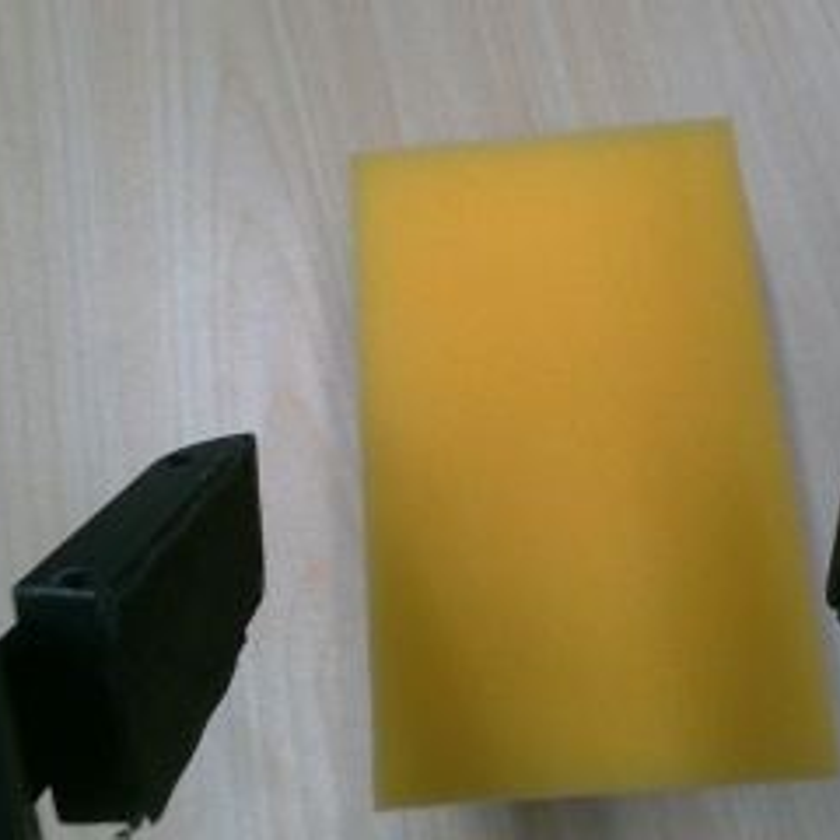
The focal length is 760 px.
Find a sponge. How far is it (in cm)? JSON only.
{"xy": [600, 659], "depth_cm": 11.4}
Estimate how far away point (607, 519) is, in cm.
11.8
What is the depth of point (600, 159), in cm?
13.2
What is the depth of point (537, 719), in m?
0.113
